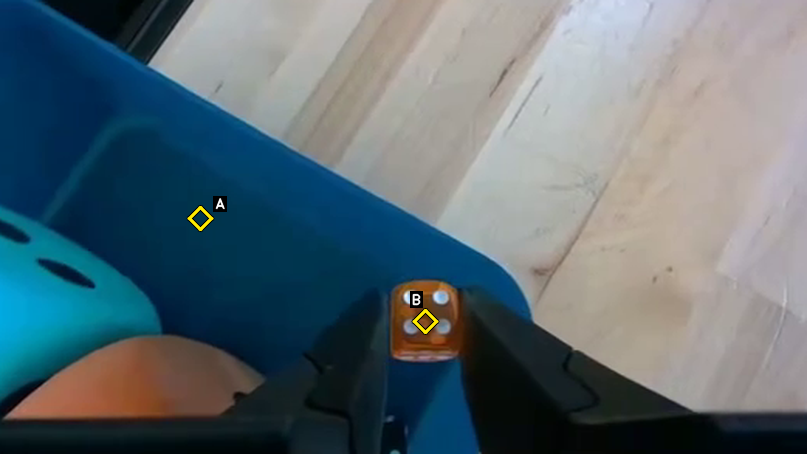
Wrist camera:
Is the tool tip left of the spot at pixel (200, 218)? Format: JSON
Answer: {"answer": false}
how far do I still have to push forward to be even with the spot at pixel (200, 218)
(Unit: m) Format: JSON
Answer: {"answer_m": 0.09}
